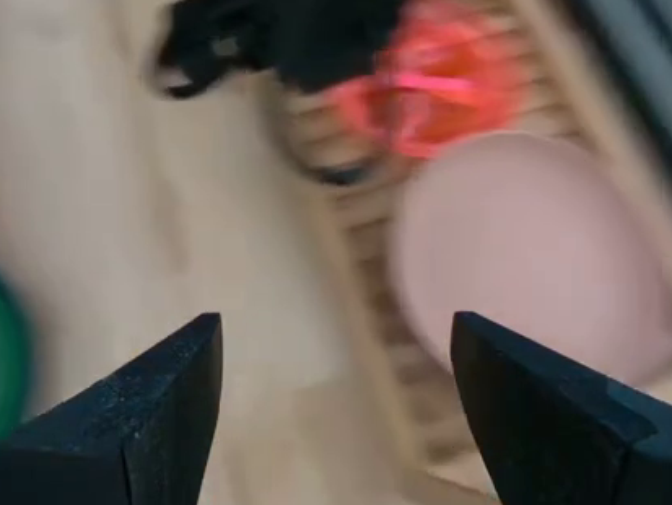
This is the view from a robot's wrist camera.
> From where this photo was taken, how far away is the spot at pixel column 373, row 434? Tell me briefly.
About 36.5 centimetres from the camera.
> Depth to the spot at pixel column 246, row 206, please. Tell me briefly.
Somewhere near 40.6 centimetres.
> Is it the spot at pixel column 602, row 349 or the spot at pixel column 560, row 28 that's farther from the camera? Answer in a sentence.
That would be the spot at pixel column 560, row 28.
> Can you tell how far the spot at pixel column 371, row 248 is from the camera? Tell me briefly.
Somewhere near 39.9 centimetres.
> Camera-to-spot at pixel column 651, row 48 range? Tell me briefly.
48.4 centimetres, roughly.
